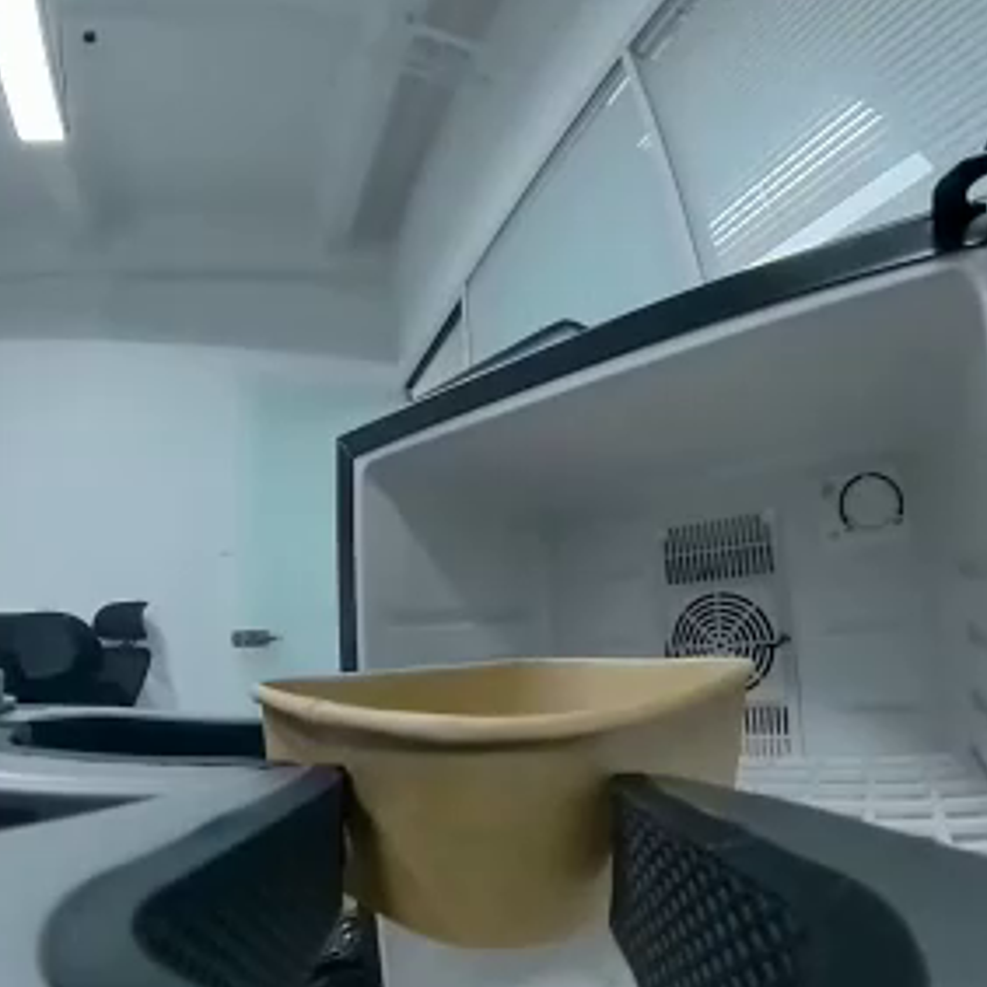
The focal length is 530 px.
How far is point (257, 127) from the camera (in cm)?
205.8
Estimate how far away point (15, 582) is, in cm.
185.7
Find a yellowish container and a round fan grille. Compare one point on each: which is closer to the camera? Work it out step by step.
Yellowish container: pixel (477, 768), depth ≈ 8.8 cm
Round fan grille: pixel (719, 621), depth ≈ 38.8 cm
Depths: 8.8 < 38.8
Answer: yellowish container
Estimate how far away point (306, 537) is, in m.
2.417
